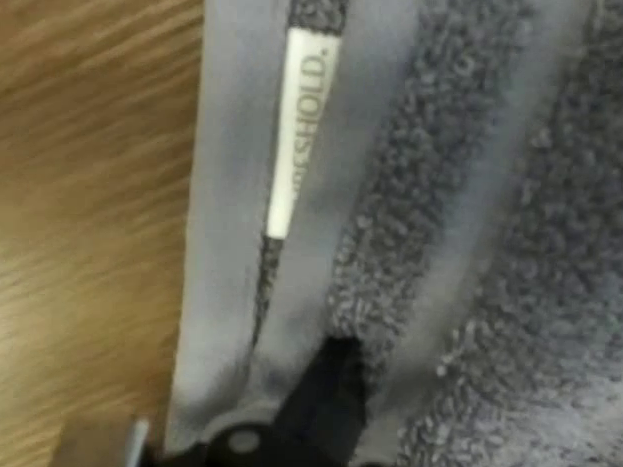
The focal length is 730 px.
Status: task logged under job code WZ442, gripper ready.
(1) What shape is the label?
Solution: It looks like a long, narrow strip.
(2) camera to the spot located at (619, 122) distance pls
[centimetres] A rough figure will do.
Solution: The spot located at (619, 122) sits about 12cm away.
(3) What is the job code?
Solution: WZ442
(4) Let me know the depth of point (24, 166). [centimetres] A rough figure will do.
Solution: That's 15cm.
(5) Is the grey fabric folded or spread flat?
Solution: Folded
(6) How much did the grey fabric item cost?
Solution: I can't tell its price from the photo.
